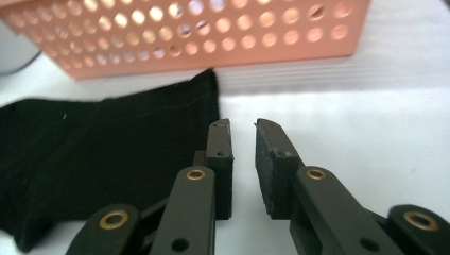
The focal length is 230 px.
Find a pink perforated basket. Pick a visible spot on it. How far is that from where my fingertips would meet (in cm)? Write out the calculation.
Where the fingertips would meet: at (242, 140), depth ≈ 11.2 cm
Pink perforated basket: at (105, 37), depth ≈ 18.5 cm
Forward = object depth - fingertip depth = 18.5 - 11.2 = 7.3 cm
Right of the fingertips ≈ -10.5 cm
Down from the fingertips ≈ -7.9 cm
Total distance = √(forward² + right² + down²) = √(7.3² + (-10.5)² + (-7.9)²) = 15.0 cm
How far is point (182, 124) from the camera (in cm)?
13.4
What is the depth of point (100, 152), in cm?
13.3
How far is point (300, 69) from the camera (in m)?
0.167
